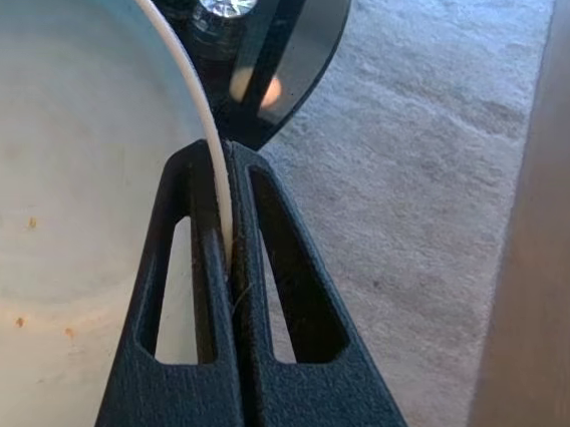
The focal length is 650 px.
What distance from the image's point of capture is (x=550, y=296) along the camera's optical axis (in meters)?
1.183

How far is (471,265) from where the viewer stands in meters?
1.162

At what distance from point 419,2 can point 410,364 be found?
0.819 m

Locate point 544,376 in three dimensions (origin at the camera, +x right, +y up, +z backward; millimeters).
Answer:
(394, -253, -1102)

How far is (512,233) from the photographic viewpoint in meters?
1.226

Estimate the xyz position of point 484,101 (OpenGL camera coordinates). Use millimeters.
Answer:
(386, 224, -1364)

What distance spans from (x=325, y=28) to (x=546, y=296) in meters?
0.708

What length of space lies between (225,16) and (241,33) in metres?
0.026

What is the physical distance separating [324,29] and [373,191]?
523 mm

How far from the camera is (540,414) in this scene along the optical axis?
1069mm

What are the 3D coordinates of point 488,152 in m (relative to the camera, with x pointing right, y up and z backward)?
(0.373, 0.116, -1.299)

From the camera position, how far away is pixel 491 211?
1.233 meters

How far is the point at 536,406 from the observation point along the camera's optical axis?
3.516ft

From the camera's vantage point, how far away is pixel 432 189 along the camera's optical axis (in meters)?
1.216

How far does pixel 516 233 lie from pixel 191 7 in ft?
2.585

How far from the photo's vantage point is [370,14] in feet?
4.611

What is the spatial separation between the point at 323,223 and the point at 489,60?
1.920 ft

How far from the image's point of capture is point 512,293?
1.163 meters
